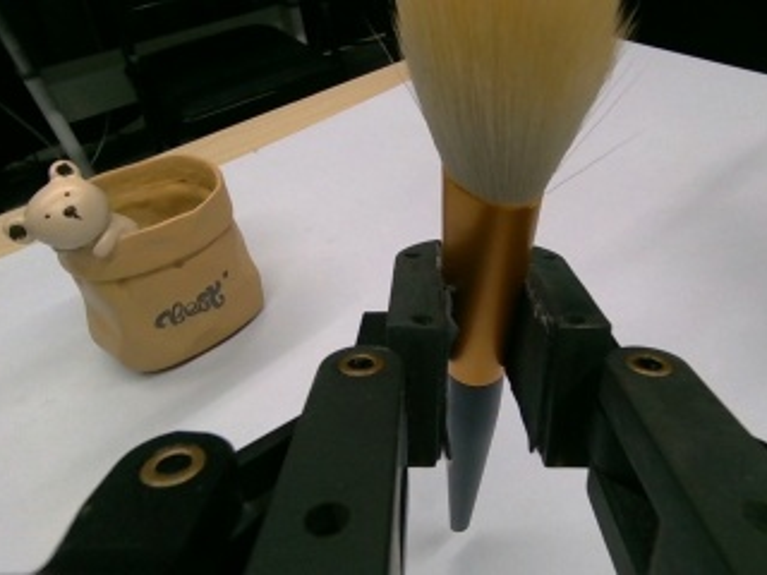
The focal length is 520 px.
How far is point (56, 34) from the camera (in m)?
1.360
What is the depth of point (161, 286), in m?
0.229
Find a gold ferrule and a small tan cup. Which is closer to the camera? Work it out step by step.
Gold ferrule: at (487, 231), depth ≈ 8.4 cm
Small tan cup: at (171, 293), depth ≈ 23.3 cm
Compare the depths: 8.4 < 23.3
Closer to the camera: gold ferrule
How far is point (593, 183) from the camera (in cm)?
36.0
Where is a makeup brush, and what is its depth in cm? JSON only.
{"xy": [509, 58], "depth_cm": 6.4}
